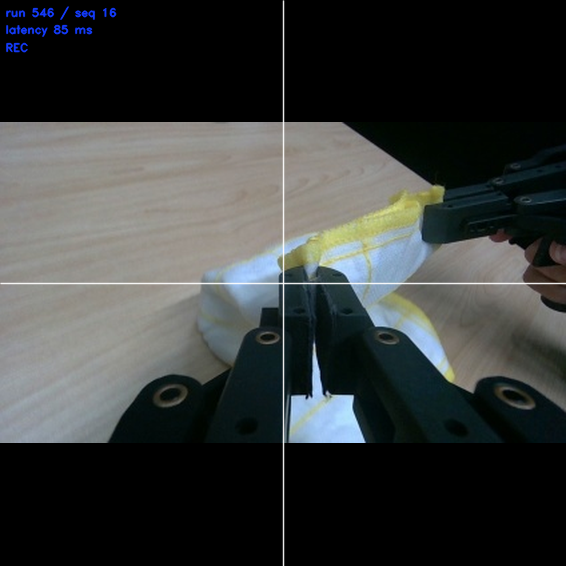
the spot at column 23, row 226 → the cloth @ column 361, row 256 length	21.4 centimetres
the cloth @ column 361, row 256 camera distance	13.9 centimetres
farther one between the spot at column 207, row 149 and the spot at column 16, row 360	the spot at column 207, row 149
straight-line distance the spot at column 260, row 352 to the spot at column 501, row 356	26.1 centimetres
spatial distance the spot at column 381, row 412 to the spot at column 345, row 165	39.3 centimetres
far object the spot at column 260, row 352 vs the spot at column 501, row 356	the spot at column 501, row 356
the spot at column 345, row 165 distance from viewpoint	40.1 centimetres
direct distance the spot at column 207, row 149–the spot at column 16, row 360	26.3 centimetres
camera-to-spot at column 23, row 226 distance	18.8 centimetres
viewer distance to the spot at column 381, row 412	6.4 centimetres
